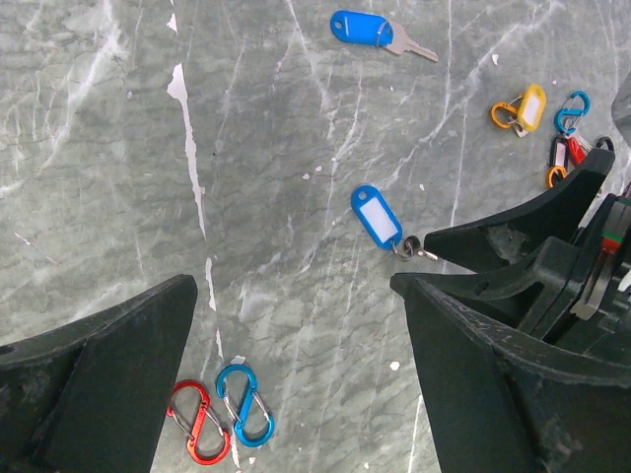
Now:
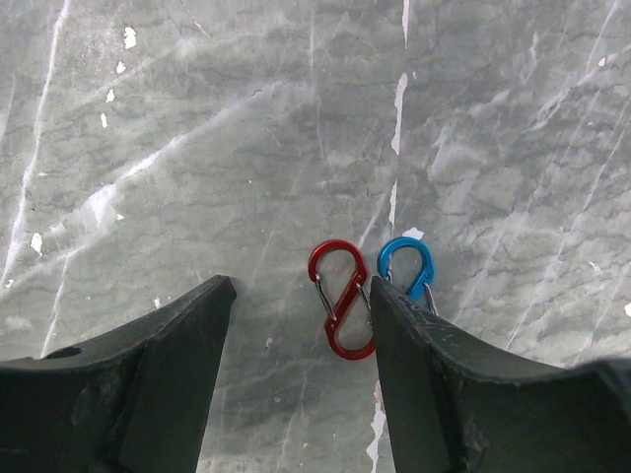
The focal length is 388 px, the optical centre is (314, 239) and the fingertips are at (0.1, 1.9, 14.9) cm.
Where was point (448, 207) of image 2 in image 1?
[258, 335]
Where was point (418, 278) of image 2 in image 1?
[247, 390]
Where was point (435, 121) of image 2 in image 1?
[236, 283]
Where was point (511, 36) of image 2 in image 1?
[273, 220]
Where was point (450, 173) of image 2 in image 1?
[254, 313]
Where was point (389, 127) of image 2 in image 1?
[205, 294]
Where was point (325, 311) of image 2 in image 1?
[184, 434]
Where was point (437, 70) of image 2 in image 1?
[230, 250]
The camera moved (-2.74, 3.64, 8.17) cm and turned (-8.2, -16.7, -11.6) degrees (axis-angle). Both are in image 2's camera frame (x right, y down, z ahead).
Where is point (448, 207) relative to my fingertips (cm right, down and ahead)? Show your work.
Match in image 1: (258, 335)
Lens distortion: small
Corrected for the turn = (258, 335) rotated by (8.2, 16.7, 11.6) degrees = (359, 276)
Parallax in x = 359 − 448 = -89 px
Pixels from centre = 359 − 314 = 45 px
Depth = (focal length × move right − pixels from centre × move ahead) / parallax = (388 × (-2.74) − 45 × 8.17) / (-89) = (-1063.12 − 367.65) / (-89) = -1430.77 / (-89) = 16.1 cm
Right of the camera = (x − centre x) × depth / focal length = (448 − 314) × 16.1 / 388 = 5.6 cm
Down from the camera = (y − centre y) × depth / focal length = (207 − 239) × 16.1 / 388 = -1.3 cm
Offset = (right, down, depth) − fingertips = (5.6, -1.3, 16.1) − (0.1, 1.9, 14.9) = (5.5, -3.2, 1.2) cm
Is that point where the fingertips would close? no
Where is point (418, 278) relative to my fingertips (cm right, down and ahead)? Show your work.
Match in image 1: (247, 390)
Lens distortion: small
Corrected for the turn = (247, 390) rotated by (8.2, 16.7, 11.6) degrees = (339, 323)
Parallax in x = 339 − 418 = -79 px
Pixels from centre = 339 − 314 = 25 px
Depth = (focal length × move right − pixels from centre × move ahead) / parallax = (388 × (-2.74) − 25 × 8.17) / (-79) = (-1063.12 − 204.25) / (-79) = -1267.37 / (-79) = 16.0 cm
Right of the camera = (x − centre x) × depth / focal length = (418 − 314) × 16.0 / 388 = 4.3 cm
Down from the camera = (y − centre y) × depth / focal length = (278 − 239) × 16.0 / 388 = 1.6 cm
Offset = (right, down, depth) − fingertips = (4.3, 1.6, 16.0) − (0.1, 1.9, 14.9) = (4.2, -0.3, 1.1) cm
Is that point where the fingertips would close? maybe
